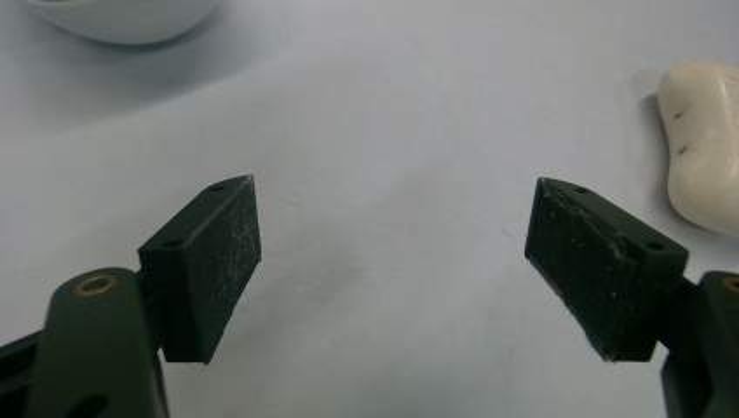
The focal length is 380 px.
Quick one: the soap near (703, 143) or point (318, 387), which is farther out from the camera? the soap near (703, 143)
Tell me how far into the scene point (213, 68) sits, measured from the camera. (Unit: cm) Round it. around 17 cm
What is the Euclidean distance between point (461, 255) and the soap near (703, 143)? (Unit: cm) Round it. around 13 cm
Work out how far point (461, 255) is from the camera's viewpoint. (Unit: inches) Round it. around 6 in
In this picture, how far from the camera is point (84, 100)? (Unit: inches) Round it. around 6 in
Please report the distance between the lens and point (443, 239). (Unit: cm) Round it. around 16 cm
